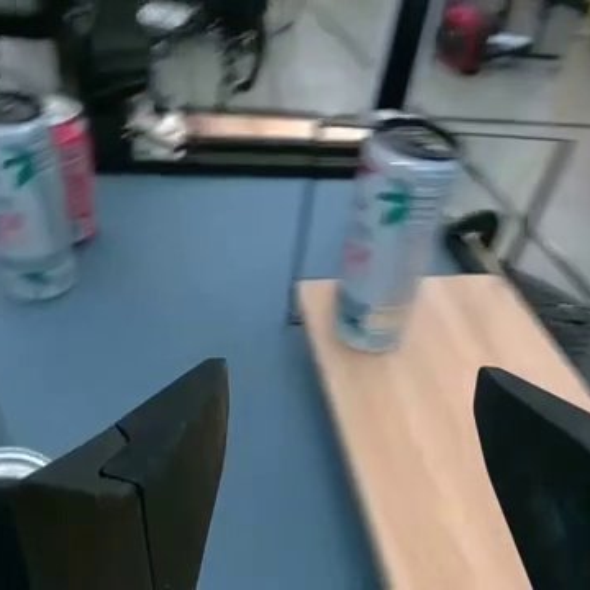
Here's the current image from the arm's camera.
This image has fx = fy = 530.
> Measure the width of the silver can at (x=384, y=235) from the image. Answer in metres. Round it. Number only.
0.06
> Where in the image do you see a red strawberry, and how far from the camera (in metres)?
Not in the image
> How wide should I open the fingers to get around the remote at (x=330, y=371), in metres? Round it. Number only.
Not visible
